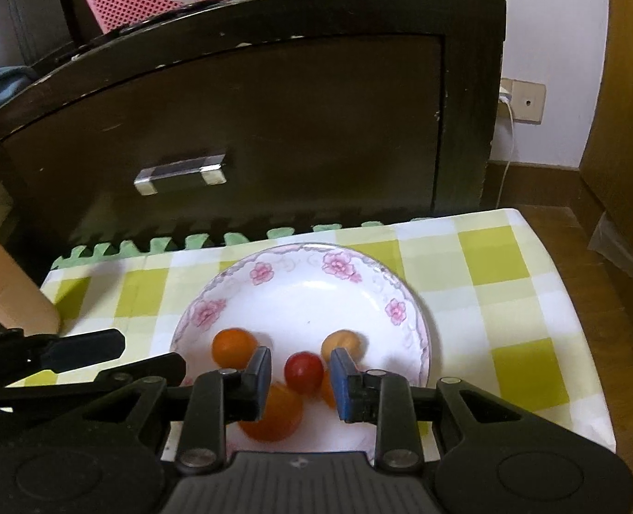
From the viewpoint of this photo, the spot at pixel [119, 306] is 0.305 m away.
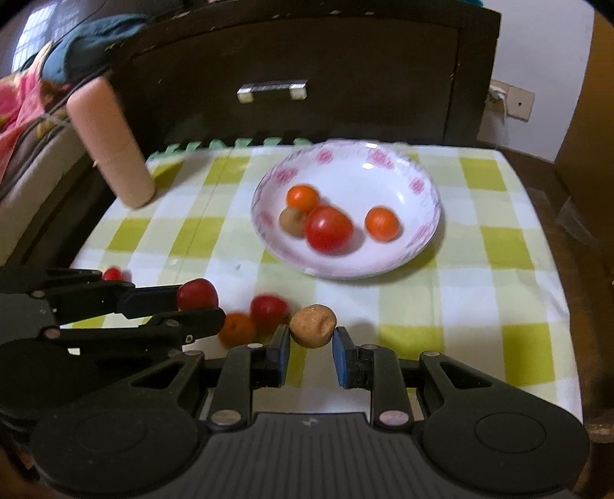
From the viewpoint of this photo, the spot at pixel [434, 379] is 0.072 m away.
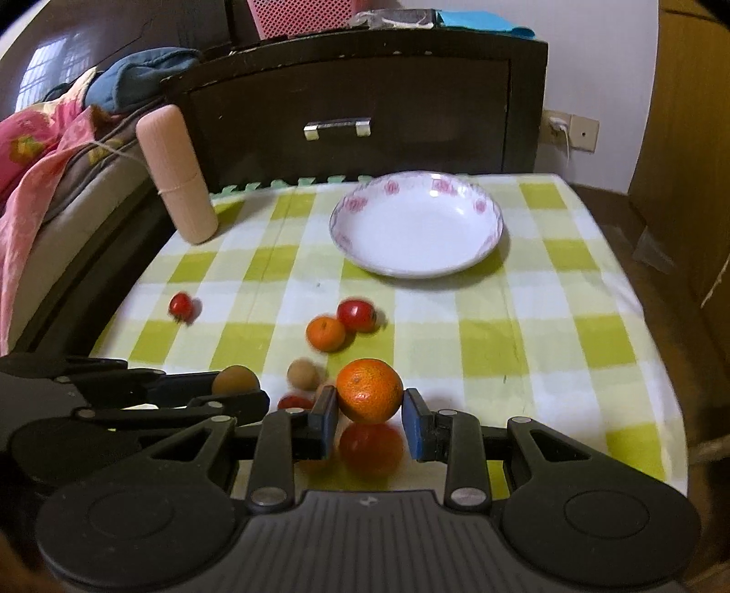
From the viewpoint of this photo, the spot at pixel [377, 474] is 0.201 m away.
